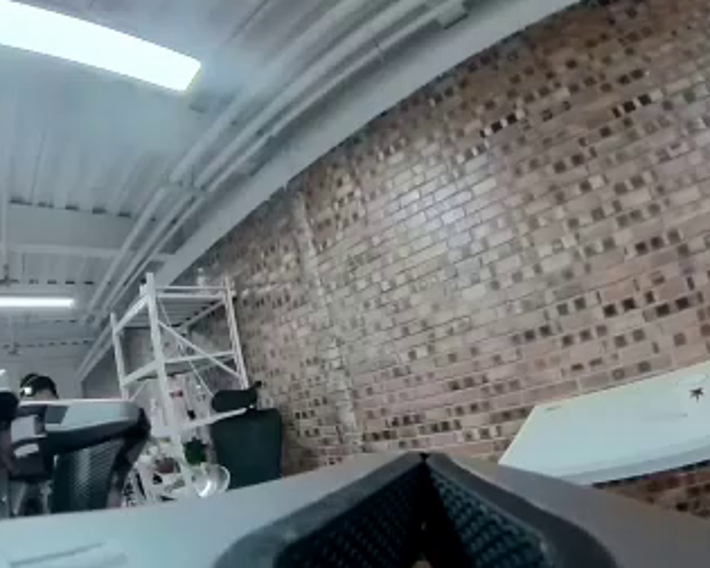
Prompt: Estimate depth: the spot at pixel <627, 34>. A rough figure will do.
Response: Around 95 cm.

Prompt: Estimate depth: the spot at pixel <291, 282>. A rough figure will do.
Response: Around 215 cm.

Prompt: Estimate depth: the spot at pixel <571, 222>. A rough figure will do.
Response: Around 113 cm.

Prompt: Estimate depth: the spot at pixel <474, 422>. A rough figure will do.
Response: Around 135 cm.

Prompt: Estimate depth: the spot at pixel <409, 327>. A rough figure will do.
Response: Around 159 cm.

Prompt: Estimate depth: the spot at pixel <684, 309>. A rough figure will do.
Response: Around 84 cm.

